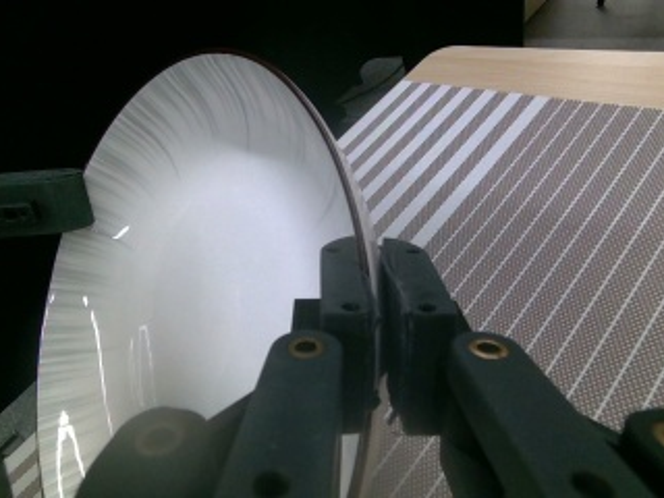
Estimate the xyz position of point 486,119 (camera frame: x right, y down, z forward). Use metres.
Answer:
(0.122, -0.103, 0.357)

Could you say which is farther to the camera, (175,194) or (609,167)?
(609,167)

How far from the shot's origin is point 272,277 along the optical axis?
0.549 ft

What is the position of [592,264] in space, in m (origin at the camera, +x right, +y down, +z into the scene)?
(0.140, 0.008, 0.242)

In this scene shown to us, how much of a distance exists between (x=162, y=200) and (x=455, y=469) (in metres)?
0.167

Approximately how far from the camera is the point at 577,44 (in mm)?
1497

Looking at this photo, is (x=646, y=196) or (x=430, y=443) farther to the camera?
(x=646, y=196)

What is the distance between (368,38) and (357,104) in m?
0.230

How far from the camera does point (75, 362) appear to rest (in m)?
0.206

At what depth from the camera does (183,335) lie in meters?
0.195

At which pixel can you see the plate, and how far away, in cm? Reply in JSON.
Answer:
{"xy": [204, 272], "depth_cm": 18.9}

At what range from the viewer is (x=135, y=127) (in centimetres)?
19.1

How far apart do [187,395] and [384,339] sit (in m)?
0.130

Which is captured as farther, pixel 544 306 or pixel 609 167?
pixel 609 167

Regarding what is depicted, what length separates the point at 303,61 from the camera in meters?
1.409

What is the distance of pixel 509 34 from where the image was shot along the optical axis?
1.240 metres

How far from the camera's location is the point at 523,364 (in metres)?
0.066

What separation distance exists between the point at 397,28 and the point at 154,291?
1492mm
